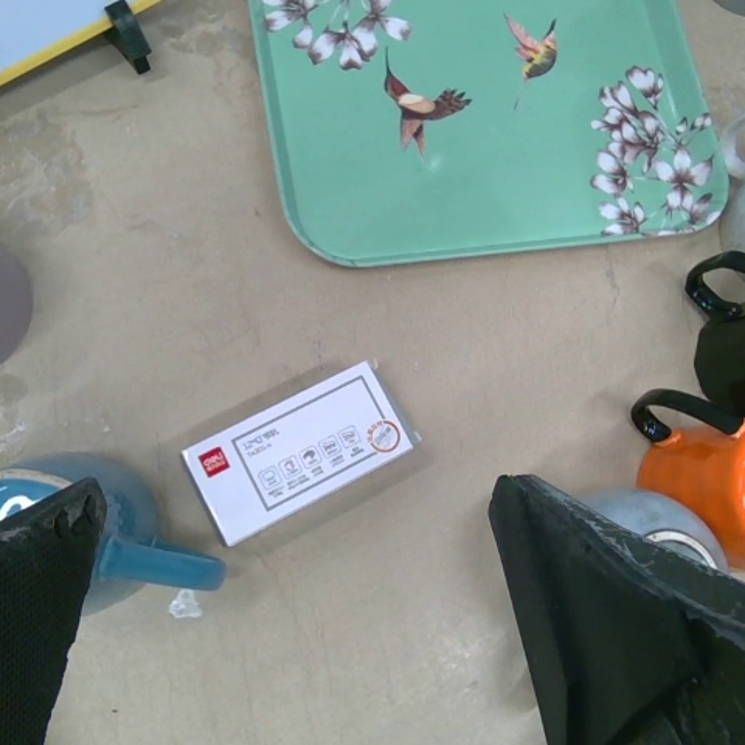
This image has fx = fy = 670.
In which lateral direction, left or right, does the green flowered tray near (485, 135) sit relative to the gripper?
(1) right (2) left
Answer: 1
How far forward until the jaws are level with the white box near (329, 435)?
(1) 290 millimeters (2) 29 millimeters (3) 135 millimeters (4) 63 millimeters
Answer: 3
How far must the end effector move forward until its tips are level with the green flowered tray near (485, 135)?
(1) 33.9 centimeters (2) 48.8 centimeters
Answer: 1
